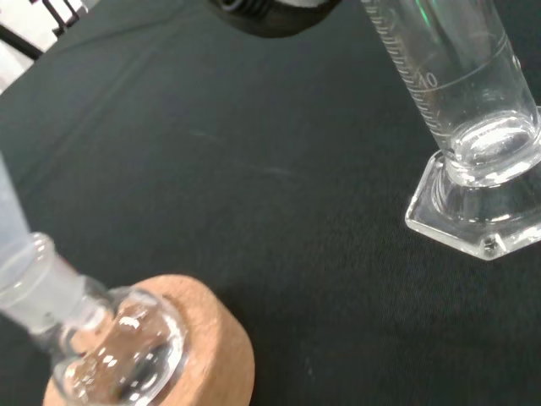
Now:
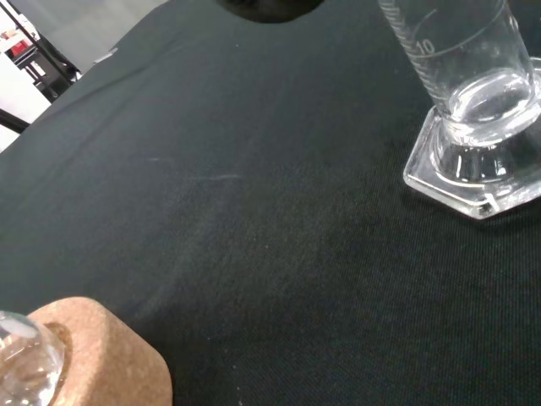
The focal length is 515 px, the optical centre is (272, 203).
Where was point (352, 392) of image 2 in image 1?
[398, 375]
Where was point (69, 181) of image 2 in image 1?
[109, 136]
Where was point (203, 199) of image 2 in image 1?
[257, 189]
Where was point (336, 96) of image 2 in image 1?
[378, 114]
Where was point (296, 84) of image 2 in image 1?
[338, 89]
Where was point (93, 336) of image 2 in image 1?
[208, 314]
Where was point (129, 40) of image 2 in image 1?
out of view
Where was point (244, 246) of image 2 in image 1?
[301, 243]
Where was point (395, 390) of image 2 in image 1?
[429, 378]
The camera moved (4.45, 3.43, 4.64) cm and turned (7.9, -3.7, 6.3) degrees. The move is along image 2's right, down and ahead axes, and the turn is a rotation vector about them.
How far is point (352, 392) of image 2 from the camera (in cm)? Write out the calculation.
In image 1: (398, 375)
Lens distortion: small
Corrected for the turn = (398, 375) rotated by (-7.9, 3.7, -6.3) degrees = (466, 444)
Parallax in x = 466 − 352 = 114 px
Pixels from centre = 466 − 272 = 194 px
Depth = (focal length × move right − pixels from centre × move ahead) ÷ parallax = (515 × 4.45 − 194 × 4.64) ÷ 114 = (2291.75 − 900.16) ÷ 114 = 1391.59 ÷ 114 = 12.2 cm
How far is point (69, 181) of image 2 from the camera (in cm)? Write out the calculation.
In image 1: (109, 136)
Lens distortion: small
Corrected for the turn = (109, 136) rotated by (-7.9, 3.7, -6.3) degrees = (143, 224)
Parallax in x = 143 − 69 = 74 px
Pixels from centre = 143 − 272 = -129 px
Depth = (focal length × move right − pixels from centre × move ahead) ÷ parallax = (515 × 4.45 − (-129) × 4.64) ÷ 74 = (2291.75 − (-598.56)) ÷ 74 = 2890.31 ÷ 74 = 39.1 cm
